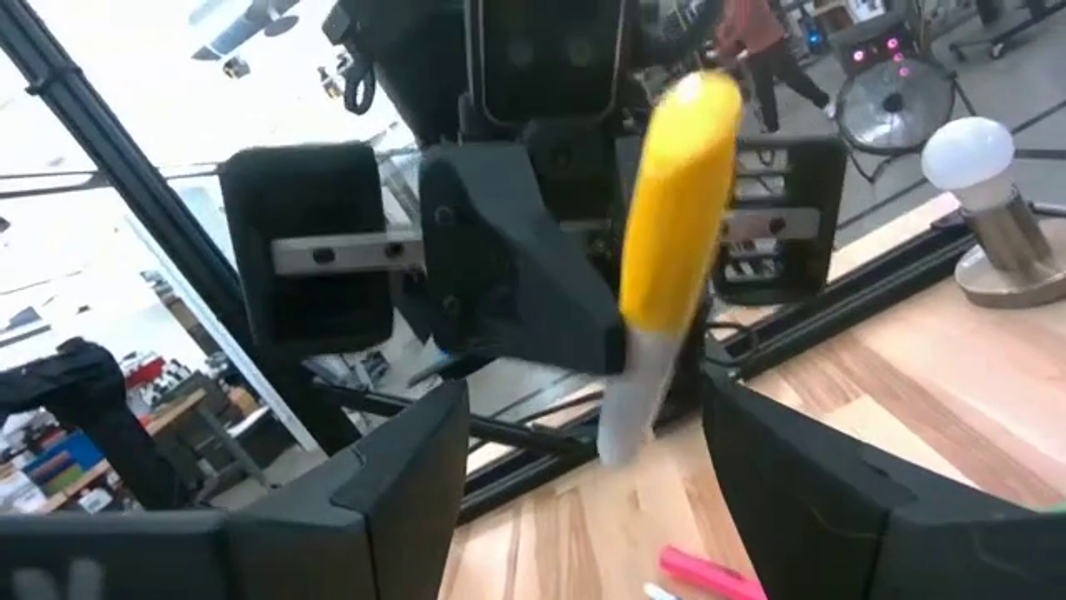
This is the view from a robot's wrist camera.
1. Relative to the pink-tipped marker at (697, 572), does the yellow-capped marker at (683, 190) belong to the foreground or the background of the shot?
The foreground.
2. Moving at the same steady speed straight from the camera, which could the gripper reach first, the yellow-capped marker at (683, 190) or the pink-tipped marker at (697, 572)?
The yellow-capped marker.
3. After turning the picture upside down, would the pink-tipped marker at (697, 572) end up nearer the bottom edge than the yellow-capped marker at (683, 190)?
No.
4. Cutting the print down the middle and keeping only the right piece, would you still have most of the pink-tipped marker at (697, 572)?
Yes.
